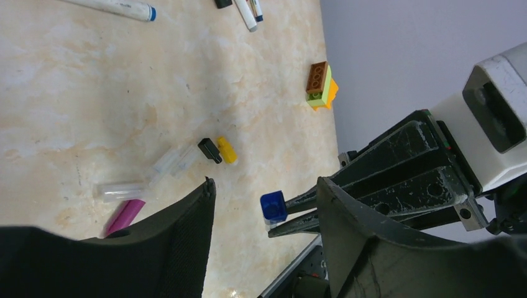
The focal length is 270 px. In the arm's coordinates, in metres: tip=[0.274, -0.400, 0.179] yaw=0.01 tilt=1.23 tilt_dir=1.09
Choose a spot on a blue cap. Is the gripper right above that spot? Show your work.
Blue cap: at (271, 200)
Going straight down, the gripper lands at: (128, 180)
Offset right in the picture ≈ -0.004 m
Offset up in the picture ≈ -0.008 m
Picture right, in the arm's axes = (cos(yaw), sin(yaw)) = (cos(0.01), sin(0.01)) = (1.000, 0.010)
Picture up, in the arm's axes = (-sin(yaw), cos(yaw)) = (-0.010, 1.000)
Move = offset right × picture right + offset up × picture up = -0.004 × (1.000, 0.010) + (-0.008) × (-0.010, 1.000) = (-0.004, -0.008) m
New position = tip + move = (0.274, -0.400) + (-0.004, -0.008) = (0.270, -0.408) m
Distance to move = √((-0.004)² + (-0.008)²) = 0.009 m
Lined up (within 0.02 m)? 0.009 < 0.02, so yes
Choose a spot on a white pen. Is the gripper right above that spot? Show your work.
White pen: at (247, 20)
Going straight down, the gripper lands at: (128, 180)
Offset right in the picture ≈ 0.141 m
Offset up in the picture ≈ 0.221 m
Picture right, in the arm's axes = (cos(yaw), sin(yaw)) = (cos(0.01), sin(0.01)) = (1.000, 0.010)
Picture up, in the arm's axes = (-sin(yaw), cos(yaw)) = (-0.010, 1.000)
Move = offset right × picture right + offset up × picture up = 0.141 × (1.000, 0.010) + 0.221 × (-0.010, 1.000) = (0.139, 0.222) m
New position = tip + move = (0.274, -0.400) + (0.139, 0.222) = (0.413, -0.178) m
Distance to move = √(0.139² + 0.222²) = 0.262 m
Lined up (within 0.02 m)? 0.262 ≥ 0.02, so no
